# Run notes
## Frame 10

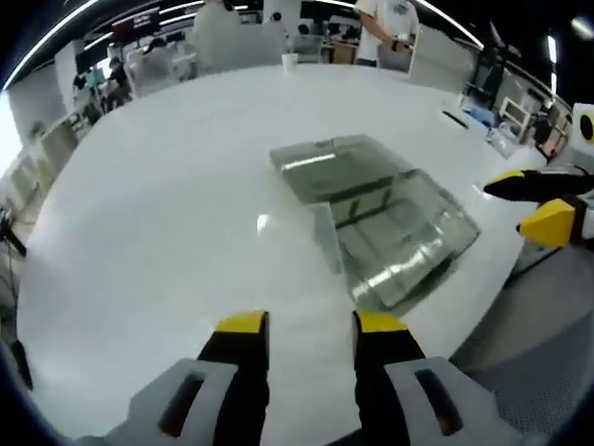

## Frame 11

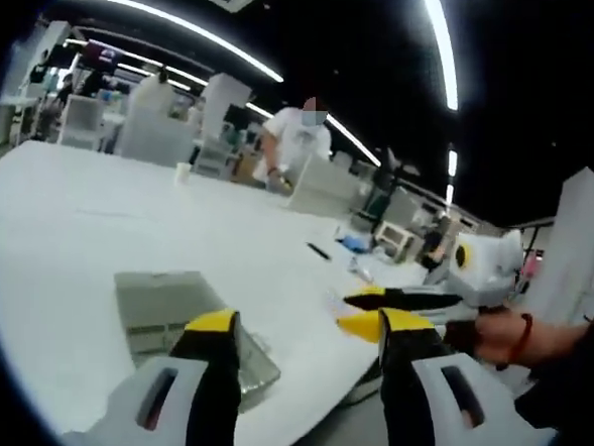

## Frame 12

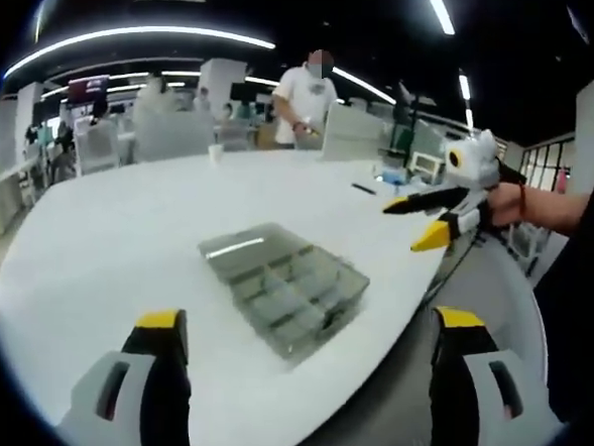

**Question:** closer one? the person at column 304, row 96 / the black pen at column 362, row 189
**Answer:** The black pen is the nearer one.

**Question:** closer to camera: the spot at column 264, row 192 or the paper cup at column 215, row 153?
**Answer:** The closer one is the spot at column 264, row 192.

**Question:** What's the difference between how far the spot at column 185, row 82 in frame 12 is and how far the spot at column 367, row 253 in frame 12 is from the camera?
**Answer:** By about 352.0 centimetres.

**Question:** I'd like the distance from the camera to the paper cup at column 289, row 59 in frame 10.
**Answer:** Roughly 70.0 centimetres from the viewpoint.

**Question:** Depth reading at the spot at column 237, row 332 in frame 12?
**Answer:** Estimated at 23.9 centimetres.

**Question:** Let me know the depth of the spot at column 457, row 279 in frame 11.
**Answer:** I'd say 17.2 centimetres.

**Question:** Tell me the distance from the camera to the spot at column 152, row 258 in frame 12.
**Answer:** Close to 32.2 centimetres.

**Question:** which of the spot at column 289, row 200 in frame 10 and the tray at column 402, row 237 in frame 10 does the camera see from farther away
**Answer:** The spot at column 289, row 200 in frame 10 is further away.

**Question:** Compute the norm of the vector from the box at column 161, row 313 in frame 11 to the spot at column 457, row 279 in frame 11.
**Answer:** About 36.8 centimetres.

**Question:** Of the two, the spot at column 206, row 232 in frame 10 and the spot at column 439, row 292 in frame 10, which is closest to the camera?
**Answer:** The spot at column 439, row 292 in frame 10 is closer to the camera.

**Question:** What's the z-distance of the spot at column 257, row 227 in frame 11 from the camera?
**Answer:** That's 78.5 centimetres.

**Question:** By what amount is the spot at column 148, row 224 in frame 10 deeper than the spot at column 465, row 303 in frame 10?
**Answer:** Close to 6.4 centimetres.

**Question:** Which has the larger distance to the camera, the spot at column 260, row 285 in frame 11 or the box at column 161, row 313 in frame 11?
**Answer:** Looks like the spot at column 260, row 285 in frame 11.

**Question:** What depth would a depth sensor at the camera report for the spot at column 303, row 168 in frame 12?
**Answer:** It's 102.2 centimetres away.

